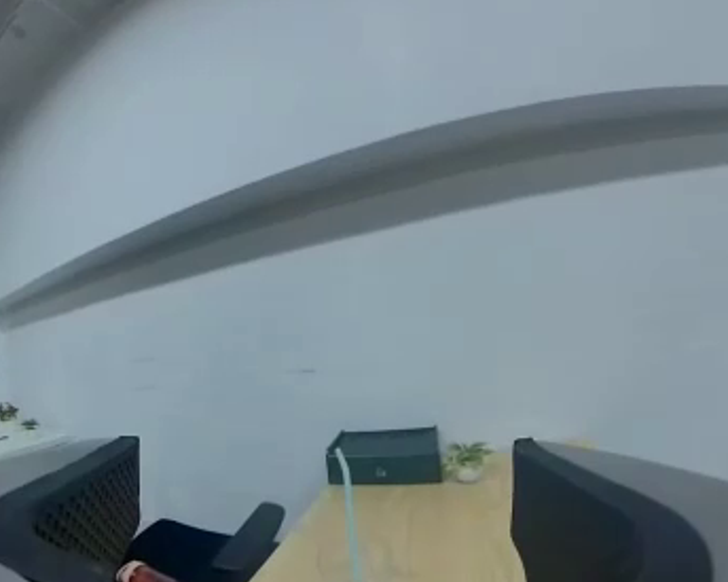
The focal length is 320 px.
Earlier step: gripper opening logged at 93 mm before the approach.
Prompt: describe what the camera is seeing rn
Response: A wooden table against a pale wall with a dark green box, a small potted plant and a light blue strip-like object, plus a black chair to the left and dark gripper parts at the edges.

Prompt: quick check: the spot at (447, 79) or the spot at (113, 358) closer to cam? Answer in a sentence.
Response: From the camera's viewpoint, the closer of the spot at (447, 79) and the spot at (113, 358) is the spot at (447, 79).

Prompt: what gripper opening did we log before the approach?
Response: 93 mm

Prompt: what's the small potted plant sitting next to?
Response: a dark green box

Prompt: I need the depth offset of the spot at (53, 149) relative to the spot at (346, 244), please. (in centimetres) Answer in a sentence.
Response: The spot at (53, 149) is more remote from the camera than the spot at (346, 244) by 22.1 centimeters.

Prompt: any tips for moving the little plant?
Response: Grip it gently by the pot, not the leaves, and keep it upright.

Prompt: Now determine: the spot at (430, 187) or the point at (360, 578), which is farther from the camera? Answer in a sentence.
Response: Of the spot at (430, 187) and the point at (360, 578), the more distant from the viewpoint is the spot at (430, 187).

